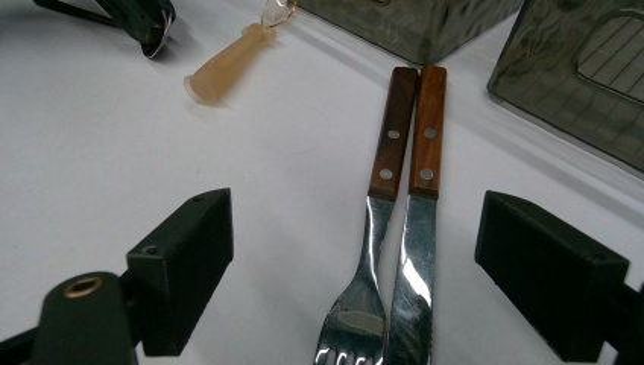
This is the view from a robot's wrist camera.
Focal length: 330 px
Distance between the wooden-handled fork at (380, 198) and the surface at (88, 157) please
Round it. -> 6 in
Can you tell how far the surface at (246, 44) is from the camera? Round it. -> 9 in
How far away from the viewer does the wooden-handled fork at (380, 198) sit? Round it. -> 6 in
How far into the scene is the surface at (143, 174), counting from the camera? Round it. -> 7 in
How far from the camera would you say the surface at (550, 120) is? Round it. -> 7 in
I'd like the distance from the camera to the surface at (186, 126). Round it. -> 7 in
